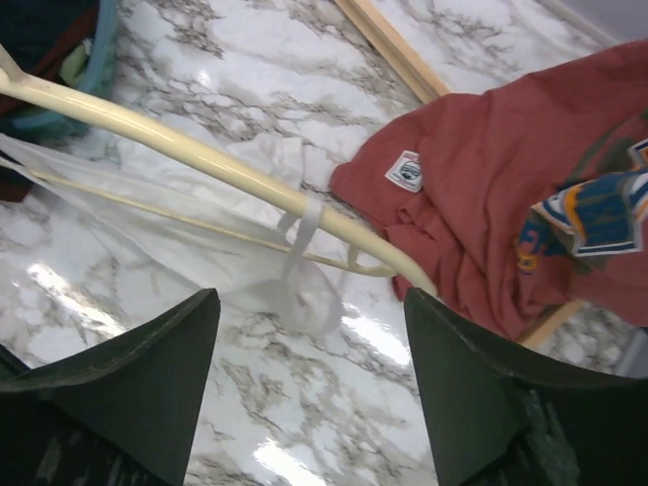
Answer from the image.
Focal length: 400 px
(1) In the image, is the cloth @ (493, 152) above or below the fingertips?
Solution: In the image, the cloth @ (493, 152) is above the fingertips.
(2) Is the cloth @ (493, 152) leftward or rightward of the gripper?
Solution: It's right for the cloth @ (493, 152).
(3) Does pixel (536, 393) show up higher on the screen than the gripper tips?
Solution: No.
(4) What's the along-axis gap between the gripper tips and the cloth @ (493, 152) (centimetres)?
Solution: About 23.6 cm, forward only.
